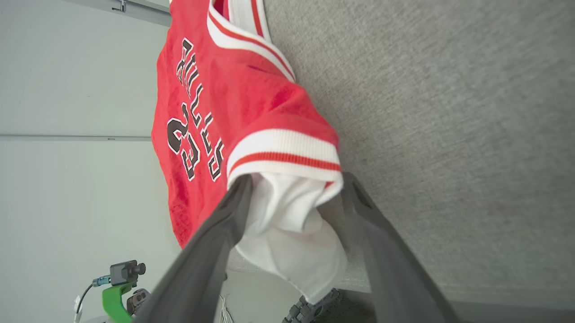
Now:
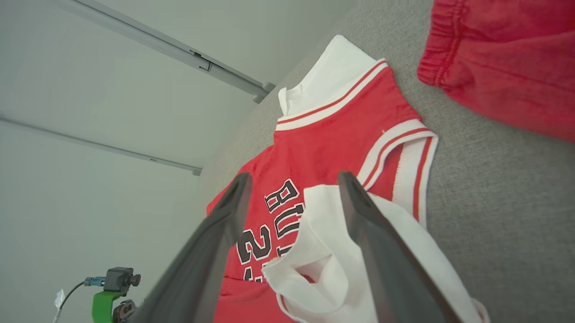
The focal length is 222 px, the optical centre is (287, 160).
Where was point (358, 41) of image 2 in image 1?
out of view
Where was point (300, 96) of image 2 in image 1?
out of view
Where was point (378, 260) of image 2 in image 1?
on the gripper
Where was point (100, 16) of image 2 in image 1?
out of view
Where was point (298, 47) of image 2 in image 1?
out of view
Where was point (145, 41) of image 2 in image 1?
out of view
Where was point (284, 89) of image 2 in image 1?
out of view
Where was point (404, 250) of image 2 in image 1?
on the gripper
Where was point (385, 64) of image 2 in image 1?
out of view
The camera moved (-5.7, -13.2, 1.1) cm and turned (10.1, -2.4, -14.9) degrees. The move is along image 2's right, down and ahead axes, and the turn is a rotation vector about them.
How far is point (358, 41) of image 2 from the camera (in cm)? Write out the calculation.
Match in image 1: out of view, so can't triangulate
Estimated depth ≈ 22.3 cm
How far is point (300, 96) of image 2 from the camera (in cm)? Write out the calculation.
Match in image 1: out of view, so can't triangulate
Estimated depth ≈ 27.9 cm
